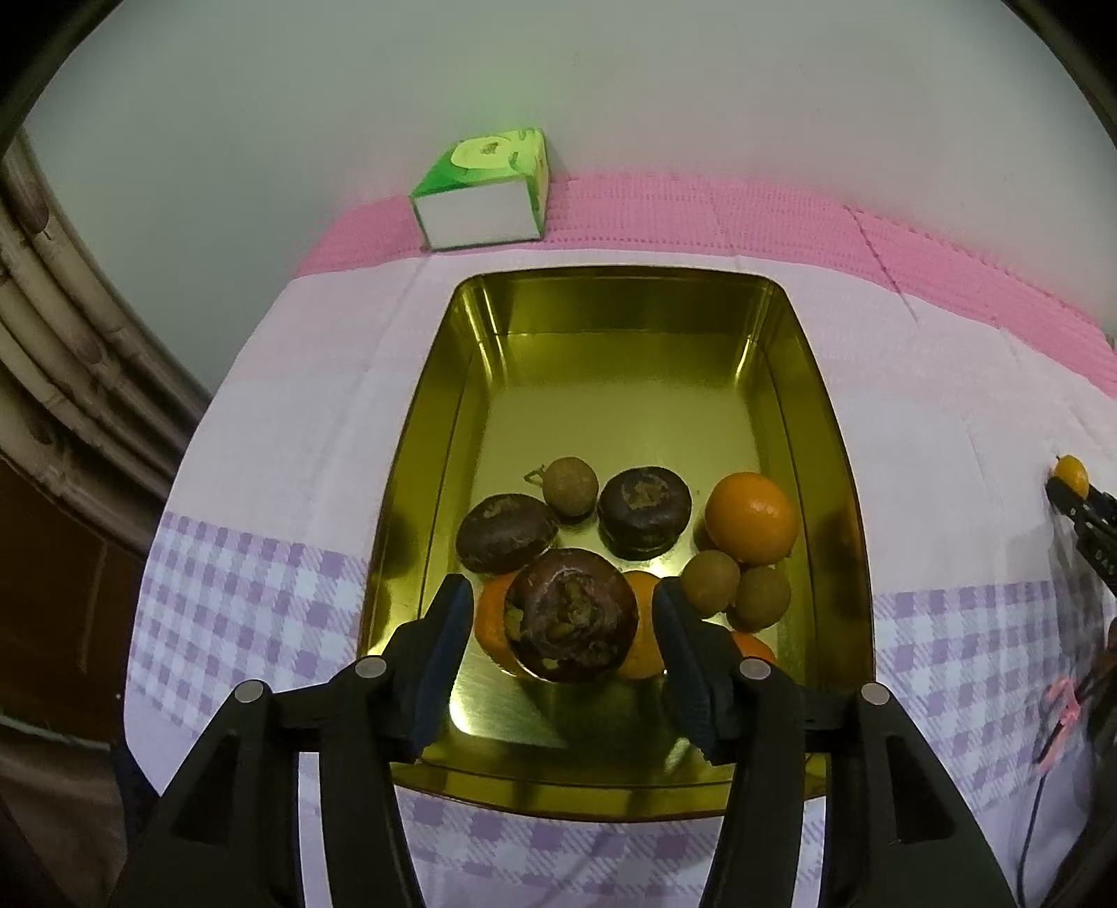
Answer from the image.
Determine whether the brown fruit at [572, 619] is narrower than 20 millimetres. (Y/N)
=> N
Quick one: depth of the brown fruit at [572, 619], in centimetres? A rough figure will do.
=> 12 centimetres
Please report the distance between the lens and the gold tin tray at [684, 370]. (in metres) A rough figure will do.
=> 0.23 metres
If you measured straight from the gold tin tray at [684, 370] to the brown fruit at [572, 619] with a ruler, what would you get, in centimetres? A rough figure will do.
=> 16 centimetres
